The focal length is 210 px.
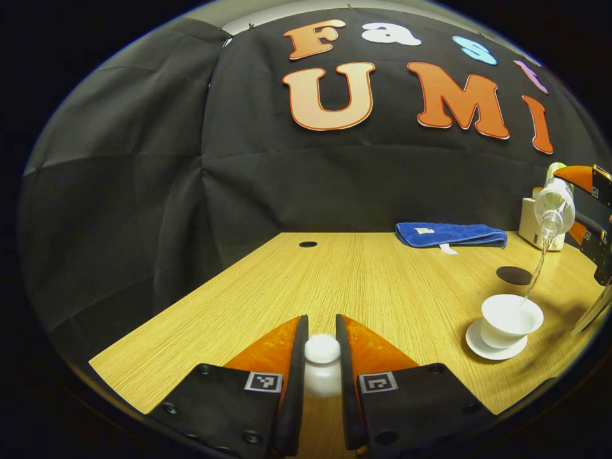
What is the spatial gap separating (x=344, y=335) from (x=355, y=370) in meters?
0.04

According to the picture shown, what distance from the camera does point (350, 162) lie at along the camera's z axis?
647mm

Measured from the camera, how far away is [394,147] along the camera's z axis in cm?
57.6

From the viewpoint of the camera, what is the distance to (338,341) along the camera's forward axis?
0.10m

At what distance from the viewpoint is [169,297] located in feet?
1.72

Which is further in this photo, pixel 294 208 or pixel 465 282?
pixel 294 208

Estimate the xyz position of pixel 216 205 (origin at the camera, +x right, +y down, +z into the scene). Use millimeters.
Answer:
(-346, -105, 729)

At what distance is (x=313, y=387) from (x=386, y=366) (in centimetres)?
3.8

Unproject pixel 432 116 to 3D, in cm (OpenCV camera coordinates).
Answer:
(40.8, -42.8, 47.8)

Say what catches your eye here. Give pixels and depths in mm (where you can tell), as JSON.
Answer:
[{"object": "lid", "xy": [321, 350], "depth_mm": 95}, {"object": "blue cloth", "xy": [450, 234], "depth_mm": 521}, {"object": "open cup", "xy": [510, 312]}, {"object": "coaster", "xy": [514, 275]}]

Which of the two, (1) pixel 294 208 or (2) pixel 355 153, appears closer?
(2) pixel 355 153

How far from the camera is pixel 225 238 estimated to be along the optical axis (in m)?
0.78

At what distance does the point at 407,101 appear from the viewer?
489mm

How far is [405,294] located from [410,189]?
453mm

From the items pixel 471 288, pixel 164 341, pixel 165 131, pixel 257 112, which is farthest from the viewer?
pixel 257 112

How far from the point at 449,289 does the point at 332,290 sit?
22.4cm

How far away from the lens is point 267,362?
0.08 m

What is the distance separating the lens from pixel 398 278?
1.221 feet
